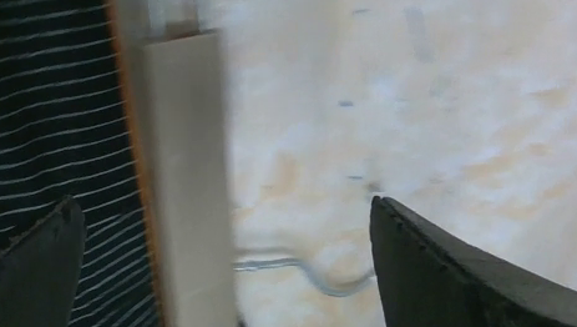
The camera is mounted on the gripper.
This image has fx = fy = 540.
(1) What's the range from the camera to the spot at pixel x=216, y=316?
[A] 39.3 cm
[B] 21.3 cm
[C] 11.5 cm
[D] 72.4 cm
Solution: B
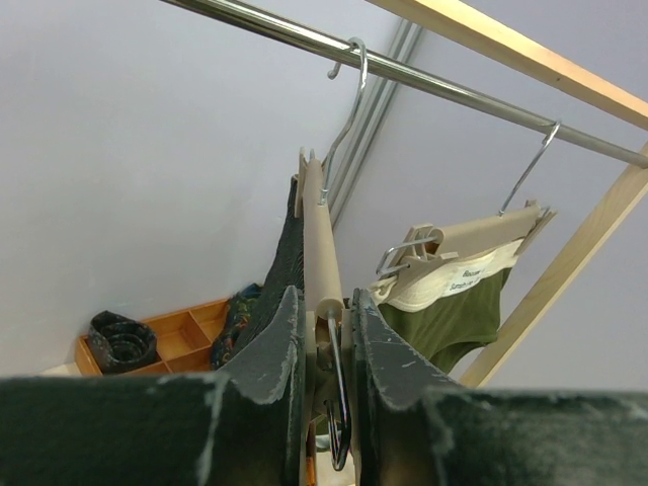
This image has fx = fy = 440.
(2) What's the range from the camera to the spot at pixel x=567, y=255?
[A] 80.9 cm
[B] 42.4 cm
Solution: B
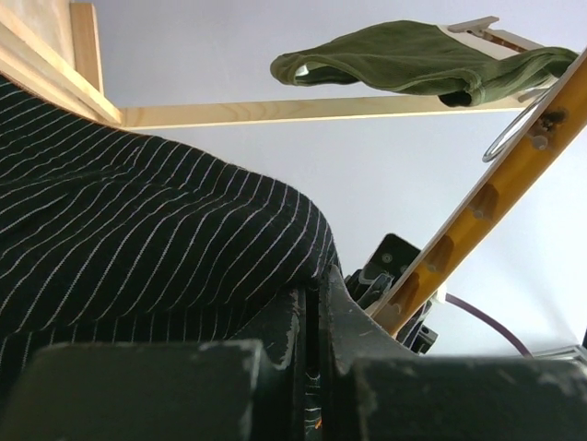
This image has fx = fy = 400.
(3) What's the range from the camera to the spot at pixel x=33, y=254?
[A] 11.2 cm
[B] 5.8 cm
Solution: A
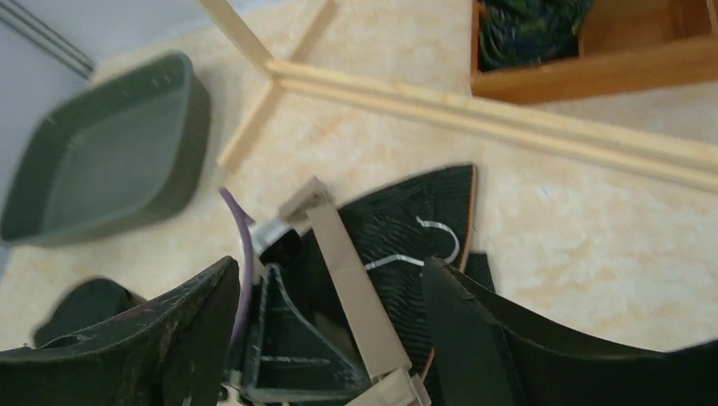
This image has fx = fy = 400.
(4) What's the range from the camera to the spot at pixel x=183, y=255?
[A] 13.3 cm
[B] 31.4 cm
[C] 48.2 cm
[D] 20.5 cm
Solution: C
